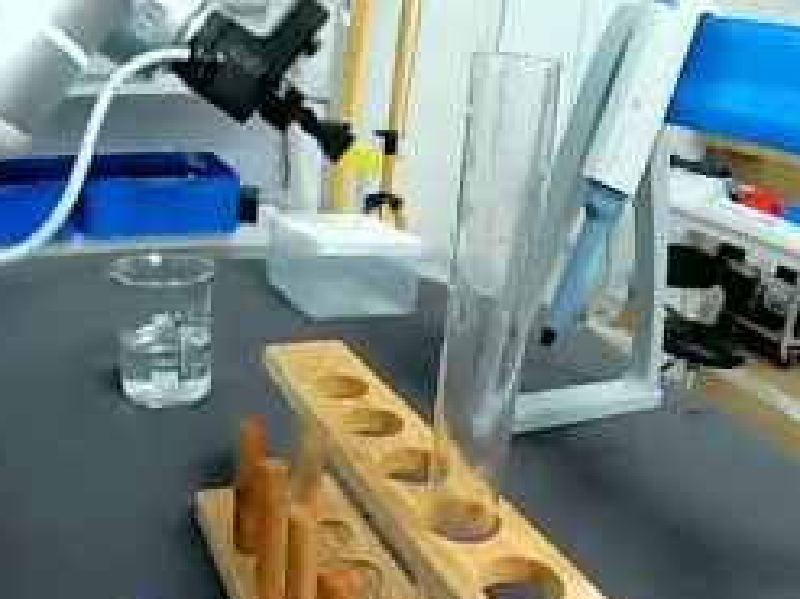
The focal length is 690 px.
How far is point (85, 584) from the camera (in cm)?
25.9
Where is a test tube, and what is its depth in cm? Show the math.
Position in the image: (500, 270)
Opposite edges: (447, 292), (543, 303)
Size in pixels = sqrt((543 - 447)^2 + (303 - 292)^2) = 97 px
Actual size: about 2.4 cm
Depth = focal length * actual size / size in pixels = 690 * 2.4 / 97 = 17.1 cm
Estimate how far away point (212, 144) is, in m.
2.17
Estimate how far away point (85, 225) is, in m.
1.58
